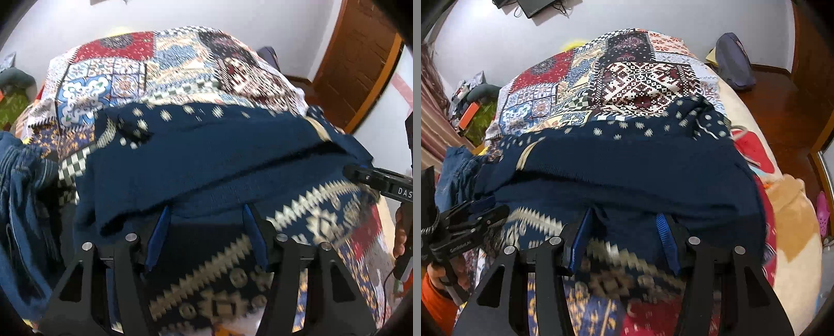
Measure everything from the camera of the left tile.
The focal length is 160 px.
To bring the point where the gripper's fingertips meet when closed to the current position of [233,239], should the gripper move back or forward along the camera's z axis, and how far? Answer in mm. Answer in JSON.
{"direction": "back", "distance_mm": 24}

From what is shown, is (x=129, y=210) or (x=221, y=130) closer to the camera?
(x=129, y=210)

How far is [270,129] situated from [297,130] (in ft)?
0.084

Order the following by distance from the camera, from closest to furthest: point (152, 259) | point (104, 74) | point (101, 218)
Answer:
point (152, 259), point (101, 218), point (104, 74)

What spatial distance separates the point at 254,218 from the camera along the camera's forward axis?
0.094 m

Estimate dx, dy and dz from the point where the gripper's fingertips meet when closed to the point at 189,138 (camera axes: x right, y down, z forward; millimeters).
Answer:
(-14, -59, 1)

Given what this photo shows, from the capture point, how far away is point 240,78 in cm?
31.6

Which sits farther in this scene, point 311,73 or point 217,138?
point 311,73

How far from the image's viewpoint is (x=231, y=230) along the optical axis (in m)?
0.111

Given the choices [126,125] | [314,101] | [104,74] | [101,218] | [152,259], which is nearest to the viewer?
[152,259]

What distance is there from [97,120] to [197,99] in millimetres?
140

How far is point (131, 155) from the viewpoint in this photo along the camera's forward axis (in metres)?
0.130

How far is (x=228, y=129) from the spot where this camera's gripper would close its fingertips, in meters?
0.069

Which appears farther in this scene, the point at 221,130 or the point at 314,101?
the point at 314,101

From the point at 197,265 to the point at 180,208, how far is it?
4.5 cm

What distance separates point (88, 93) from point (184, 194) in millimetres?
326

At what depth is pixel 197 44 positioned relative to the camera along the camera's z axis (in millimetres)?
368

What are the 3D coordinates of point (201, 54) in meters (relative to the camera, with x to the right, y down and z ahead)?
(-0.011, -0.284, 0.326)

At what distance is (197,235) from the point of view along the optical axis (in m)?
0.109

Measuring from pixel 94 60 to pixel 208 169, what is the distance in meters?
0.420

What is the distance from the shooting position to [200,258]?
0.101m

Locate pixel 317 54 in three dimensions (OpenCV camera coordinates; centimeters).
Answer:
(135.0, -137.5, 120.2)

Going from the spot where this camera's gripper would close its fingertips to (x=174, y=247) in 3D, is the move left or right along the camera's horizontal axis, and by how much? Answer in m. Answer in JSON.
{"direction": "left", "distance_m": 0.023}

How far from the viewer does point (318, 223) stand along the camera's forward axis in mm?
103

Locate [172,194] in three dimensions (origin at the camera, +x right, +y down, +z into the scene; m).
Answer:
(-0.025, 0.020, 0.113)

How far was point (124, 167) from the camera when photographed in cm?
12.3
